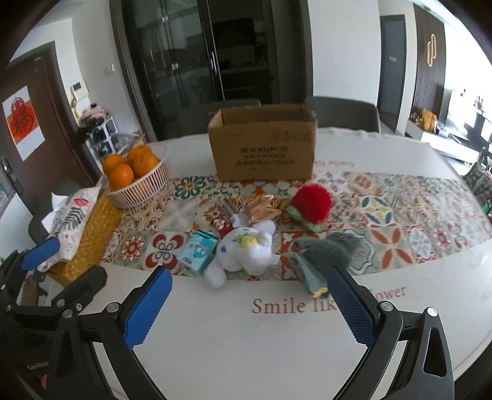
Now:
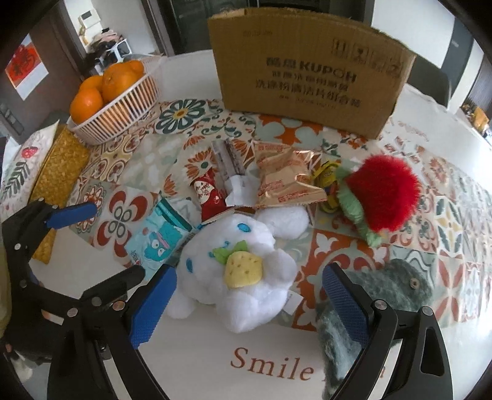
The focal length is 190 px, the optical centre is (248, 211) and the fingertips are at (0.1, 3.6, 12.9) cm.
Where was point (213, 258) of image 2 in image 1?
[235, 241]
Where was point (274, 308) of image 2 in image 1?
[267, 254]
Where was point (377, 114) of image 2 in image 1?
[305, 164]
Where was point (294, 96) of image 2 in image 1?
[258, 167]
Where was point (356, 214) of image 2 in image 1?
[296, 214]
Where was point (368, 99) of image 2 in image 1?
[298, 158]
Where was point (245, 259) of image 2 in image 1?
[249, 237]
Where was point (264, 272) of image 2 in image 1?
[258, 240]
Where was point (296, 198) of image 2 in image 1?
[267, 216]
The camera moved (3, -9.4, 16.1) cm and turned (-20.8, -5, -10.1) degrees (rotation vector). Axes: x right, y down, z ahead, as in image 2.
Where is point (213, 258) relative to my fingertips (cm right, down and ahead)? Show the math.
Match in image 1: (235, 241)
Lens distortion: small
With the camera's turn undone = (235, 241) rotated by (20.8, 5, 10.1) degrees = (253, 170)
Disparity in y = 170 - 258 = -88 px
Pixels from centre = 170 - 211 = -41 px
Depth = (focal length · move down - pixels from centre · move ahead) / disparity = (190 · (-9.4) - (-41) · 16.1) / (-88) = (-1786 - (-660.1)) / (-88) = -1125.9 / (-88) = 12.8 cm
Right of the camera ≈ -2.5 cm
Down from the camera ≈ 3.3 cm
Offset = (right, down, depth) - fingertips = (-2.5, 3.3, 12.8) - (0.1, 3.6, 12.9) = (-2.6, -0.3, -0.1) cm
Would closing now pinch that exact spot? maybe
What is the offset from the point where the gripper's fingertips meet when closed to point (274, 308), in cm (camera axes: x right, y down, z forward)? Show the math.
Match in image 1: (267, 254)
Lens distortion: noticeable, but triangulation still works here
With the camera's turn undone = (267, 254) rotated by (20.8, 5, 10.1) degrees = (282, 189)
Disparity in y = 189 - 308 = -119 px
Pixels from centre = 189 - 211 = -22 px
Depth = (focal length · move down - pixels from centre · move ahead) / disparity = (190 · (-9.4) - (-22) · 16.1) / (-119) = (-1786 - (-354.2)) / (-119) = -1431.8 / (-119) = 12.0 cm
Right of the camera ≈ 1.8 cm
Down from the camera ≈ 6.7 cm
Offset = (right, down, depth) - fingertips = (1.8, 6.7, 12.0) - (0.1, 3.6, 12.9) = (1.7, 3.1, -0.9) cm
Would closing now pinch that exact spot? no
